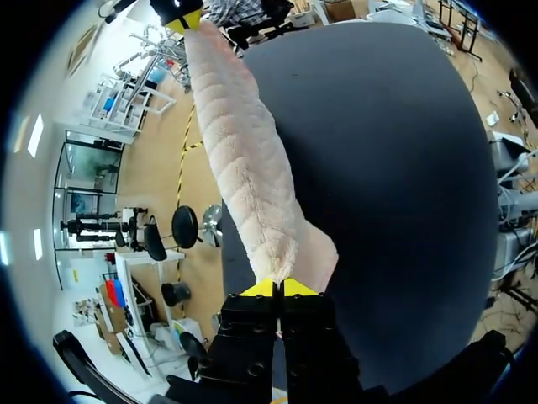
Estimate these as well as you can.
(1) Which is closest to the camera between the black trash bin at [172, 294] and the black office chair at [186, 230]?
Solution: black office chair
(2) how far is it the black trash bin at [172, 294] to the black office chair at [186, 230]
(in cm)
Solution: 94.6
